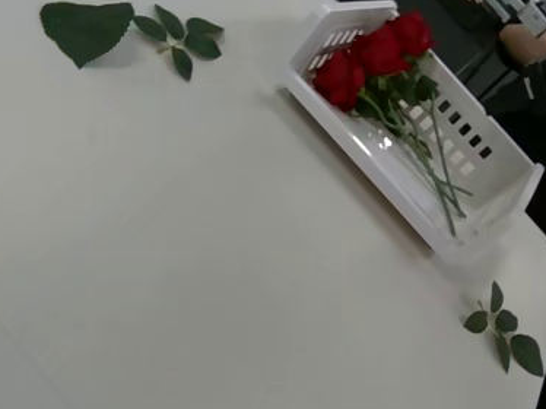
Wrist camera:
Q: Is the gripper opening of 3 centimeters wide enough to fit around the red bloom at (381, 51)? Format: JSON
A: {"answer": false}
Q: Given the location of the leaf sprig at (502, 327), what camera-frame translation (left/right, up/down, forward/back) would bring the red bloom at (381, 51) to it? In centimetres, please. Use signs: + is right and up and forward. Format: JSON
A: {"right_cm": 15.9, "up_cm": -37.7, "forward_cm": -2.5}
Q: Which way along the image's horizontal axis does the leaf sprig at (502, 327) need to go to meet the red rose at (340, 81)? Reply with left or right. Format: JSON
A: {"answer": "left"}
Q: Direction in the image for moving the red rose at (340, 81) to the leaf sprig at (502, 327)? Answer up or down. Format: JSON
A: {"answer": "down"}
